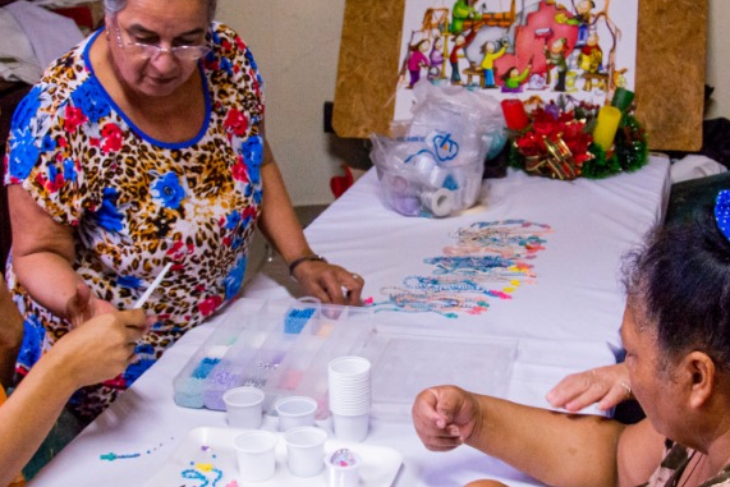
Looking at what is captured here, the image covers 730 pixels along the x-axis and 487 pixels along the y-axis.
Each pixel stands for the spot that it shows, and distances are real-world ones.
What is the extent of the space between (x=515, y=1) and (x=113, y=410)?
247cm

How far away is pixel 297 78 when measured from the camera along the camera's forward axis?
440 centimetres

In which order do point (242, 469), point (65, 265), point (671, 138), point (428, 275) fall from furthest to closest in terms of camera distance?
1. point (671, 138)
2. point (428, 275)
3. point (65, 265)
4. point (242, 469)

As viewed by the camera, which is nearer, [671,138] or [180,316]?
[180,316]

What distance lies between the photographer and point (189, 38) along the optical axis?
202 centimetres

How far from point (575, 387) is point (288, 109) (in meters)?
2.79

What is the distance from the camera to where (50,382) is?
163 cm

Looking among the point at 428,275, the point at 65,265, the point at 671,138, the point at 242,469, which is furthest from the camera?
the point at 671,138

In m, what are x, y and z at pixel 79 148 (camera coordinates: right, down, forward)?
(-0.49, -0.17, 2.04)

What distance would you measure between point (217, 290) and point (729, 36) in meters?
2.40

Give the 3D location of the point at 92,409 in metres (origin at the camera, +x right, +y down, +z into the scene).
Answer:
(-0.48, 0.29, 2.11)

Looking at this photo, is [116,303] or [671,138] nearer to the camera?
[116,303]

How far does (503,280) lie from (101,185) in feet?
2.82

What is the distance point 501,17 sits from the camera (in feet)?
12.8

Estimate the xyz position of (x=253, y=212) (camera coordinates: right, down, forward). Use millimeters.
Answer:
(-216, -61, 2286)

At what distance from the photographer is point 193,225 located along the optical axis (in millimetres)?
2148

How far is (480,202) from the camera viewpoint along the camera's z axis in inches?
120

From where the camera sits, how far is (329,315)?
2.13m

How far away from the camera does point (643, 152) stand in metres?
3.42

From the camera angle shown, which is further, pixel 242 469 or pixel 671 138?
pixel 671 138

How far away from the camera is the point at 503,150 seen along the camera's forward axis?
327 cm

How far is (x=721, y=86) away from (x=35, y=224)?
271cm

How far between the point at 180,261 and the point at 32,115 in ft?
1.21
